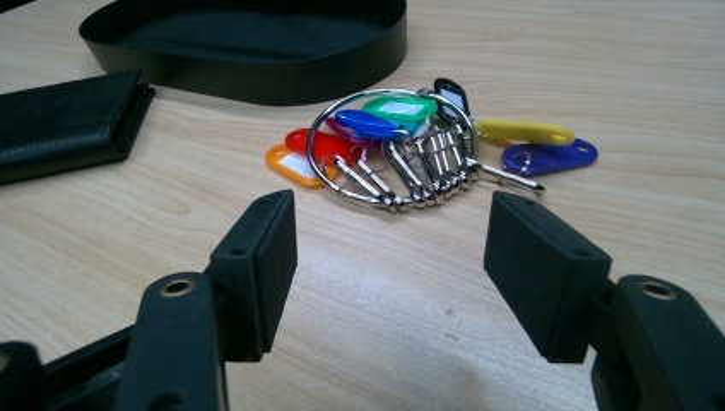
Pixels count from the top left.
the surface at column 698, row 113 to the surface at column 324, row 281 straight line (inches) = 8.6
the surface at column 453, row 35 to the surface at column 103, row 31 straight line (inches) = 12.5
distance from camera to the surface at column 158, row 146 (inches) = 9.0
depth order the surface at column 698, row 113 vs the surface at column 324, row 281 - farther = surface at column 698, row 113
